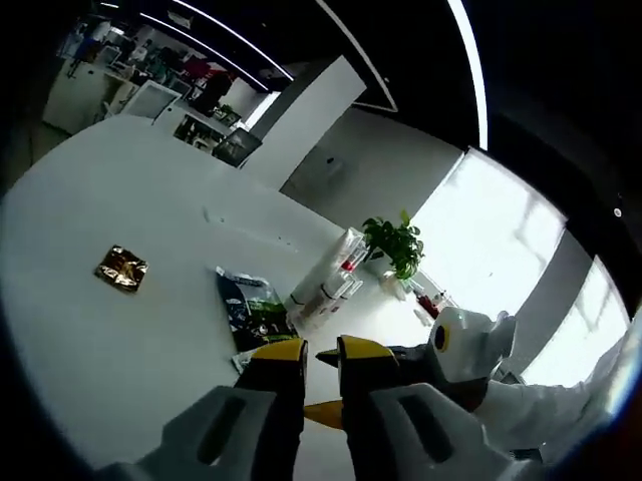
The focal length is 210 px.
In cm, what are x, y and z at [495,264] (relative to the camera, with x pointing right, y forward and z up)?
(194.1, 182.9, -26.4)

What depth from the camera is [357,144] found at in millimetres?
3277

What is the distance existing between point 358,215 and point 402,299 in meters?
2.029

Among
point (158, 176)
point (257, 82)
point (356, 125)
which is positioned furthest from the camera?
point (257, 82)

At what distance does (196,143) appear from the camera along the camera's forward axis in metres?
1.714

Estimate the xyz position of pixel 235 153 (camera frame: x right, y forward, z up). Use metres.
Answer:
(-0.910, 1.885, 0.884)

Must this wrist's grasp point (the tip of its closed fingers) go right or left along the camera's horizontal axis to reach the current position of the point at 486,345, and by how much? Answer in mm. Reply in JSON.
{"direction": "right", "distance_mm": 137}

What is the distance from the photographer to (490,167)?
2.052 metres

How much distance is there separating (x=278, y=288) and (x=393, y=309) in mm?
586

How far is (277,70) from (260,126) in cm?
307.5

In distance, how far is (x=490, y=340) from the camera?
12.1 centimetres

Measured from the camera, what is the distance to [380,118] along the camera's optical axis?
125.12 inches

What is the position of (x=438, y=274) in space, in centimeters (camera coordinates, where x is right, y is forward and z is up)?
(134.9, 223.0, -39.3)

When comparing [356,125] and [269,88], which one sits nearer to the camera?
[356,125]

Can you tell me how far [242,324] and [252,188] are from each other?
0.711 meters

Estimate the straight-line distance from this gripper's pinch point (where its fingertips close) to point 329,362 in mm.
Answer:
125

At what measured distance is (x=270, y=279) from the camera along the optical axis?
1.353 ft

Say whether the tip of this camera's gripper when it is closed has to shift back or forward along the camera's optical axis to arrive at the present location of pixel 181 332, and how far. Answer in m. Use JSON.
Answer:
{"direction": "forward", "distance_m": 0.058}

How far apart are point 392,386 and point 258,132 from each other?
10.370ft

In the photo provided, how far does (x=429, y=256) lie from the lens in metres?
2.351

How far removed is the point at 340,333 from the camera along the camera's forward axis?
0.415 meters

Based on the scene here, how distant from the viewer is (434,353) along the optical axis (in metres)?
0.166

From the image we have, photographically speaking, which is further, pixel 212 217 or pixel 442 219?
pixel 442 219

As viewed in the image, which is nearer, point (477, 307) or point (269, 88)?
point (477, 307)

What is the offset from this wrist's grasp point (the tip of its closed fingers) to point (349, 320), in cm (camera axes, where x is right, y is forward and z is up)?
(6.3, 36.5, -14.3)

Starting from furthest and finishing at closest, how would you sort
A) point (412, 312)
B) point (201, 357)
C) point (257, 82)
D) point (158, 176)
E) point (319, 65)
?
point (257, 82) → point (319, 65) → point (412, 312) → point (158, 176) → point (201, 357)

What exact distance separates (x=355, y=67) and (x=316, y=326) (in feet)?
11.503
